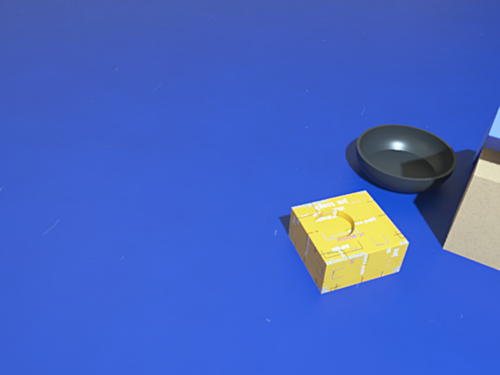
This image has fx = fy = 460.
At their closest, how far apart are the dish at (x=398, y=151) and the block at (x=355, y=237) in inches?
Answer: 1.6 inches
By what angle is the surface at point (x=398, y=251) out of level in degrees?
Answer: 90°
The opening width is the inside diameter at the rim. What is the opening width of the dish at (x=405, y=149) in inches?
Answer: 3.3 inches
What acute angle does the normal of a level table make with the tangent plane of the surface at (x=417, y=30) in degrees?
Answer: 90°
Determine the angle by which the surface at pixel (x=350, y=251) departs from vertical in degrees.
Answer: 90°
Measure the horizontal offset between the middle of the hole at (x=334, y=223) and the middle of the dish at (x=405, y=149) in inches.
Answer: 5.3 inches
